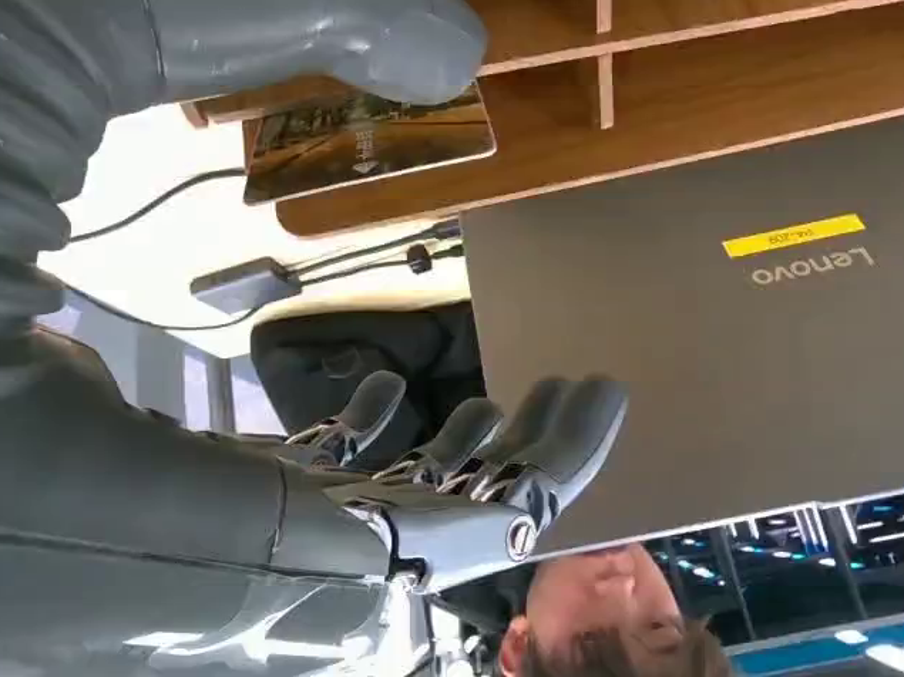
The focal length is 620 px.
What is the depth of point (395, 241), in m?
0.492
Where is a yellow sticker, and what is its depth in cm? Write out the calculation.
Position in the image: (743, 246)
Edges: (726, 250), (862, 220)
Span in the image = √((862 − 726)² + (250 − 220)²) = 139 px
True span ≈ 7.7 cm
Depth = focal length × true span ÷ span in the image = 620 × 7.7 ÷ 139 = 34.3 cm
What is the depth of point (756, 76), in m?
0.183
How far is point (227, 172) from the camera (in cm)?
37.0
